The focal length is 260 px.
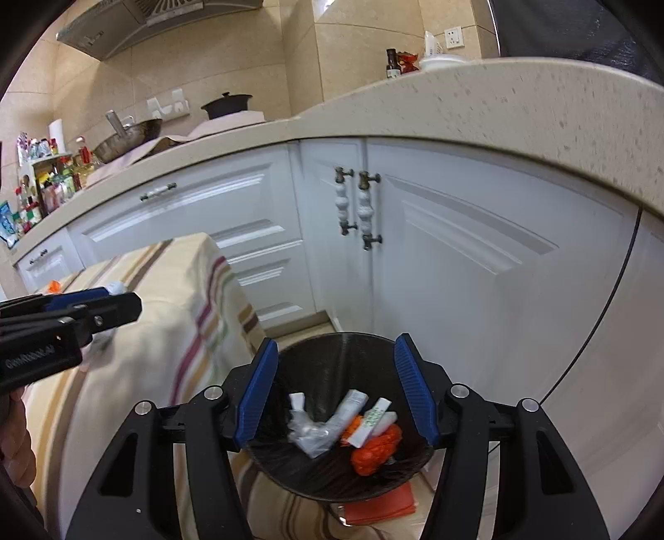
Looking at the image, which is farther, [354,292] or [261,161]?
[261,161]

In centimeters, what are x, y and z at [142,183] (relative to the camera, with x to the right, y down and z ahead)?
(-53.8, -26.6, 52.2)

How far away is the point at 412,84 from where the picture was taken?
0.518 ft

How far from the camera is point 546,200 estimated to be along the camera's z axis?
119mm

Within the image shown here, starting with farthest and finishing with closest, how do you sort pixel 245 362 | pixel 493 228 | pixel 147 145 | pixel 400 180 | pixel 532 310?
pixel 147 145 → pixel 245 362 → pixel 400 180 → pixel 493 228 → pixel 532 310

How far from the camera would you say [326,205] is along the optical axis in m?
0.572

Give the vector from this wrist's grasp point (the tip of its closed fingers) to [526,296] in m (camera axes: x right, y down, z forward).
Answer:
(0.149, -0.023, 0.030)

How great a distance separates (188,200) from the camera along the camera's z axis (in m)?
0.609

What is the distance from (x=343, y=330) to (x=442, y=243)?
23.04 inches

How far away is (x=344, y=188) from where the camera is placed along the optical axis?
38.8 centimetres

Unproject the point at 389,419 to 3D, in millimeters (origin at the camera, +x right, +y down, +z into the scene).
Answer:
(84, 217, 347)

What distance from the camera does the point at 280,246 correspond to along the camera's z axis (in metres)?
0.796

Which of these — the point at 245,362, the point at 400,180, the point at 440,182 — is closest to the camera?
the point at 440,182

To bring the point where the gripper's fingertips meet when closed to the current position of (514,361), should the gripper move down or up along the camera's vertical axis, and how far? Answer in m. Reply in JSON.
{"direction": "down", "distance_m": 0.038}

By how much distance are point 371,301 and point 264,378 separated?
1.318 ft

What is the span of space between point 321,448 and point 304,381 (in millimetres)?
122

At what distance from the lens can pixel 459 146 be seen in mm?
174

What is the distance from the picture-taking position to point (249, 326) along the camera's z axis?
0.518 metres

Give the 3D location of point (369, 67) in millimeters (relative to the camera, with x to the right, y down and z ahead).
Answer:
(116, -715, 634)

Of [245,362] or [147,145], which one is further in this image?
[147,145]

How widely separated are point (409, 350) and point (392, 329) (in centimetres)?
33.9

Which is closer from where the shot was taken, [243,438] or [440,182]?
[243,438]

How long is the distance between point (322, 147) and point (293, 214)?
1.005 feet

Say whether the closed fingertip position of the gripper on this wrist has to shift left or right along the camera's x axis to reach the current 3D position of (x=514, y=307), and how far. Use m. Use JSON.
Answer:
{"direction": "right", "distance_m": 0.148}

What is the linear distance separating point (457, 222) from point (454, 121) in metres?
0.099

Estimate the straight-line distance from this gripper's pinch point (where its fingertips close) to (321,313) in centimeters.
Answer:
87.5

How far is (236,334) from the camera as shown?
1.146 ft
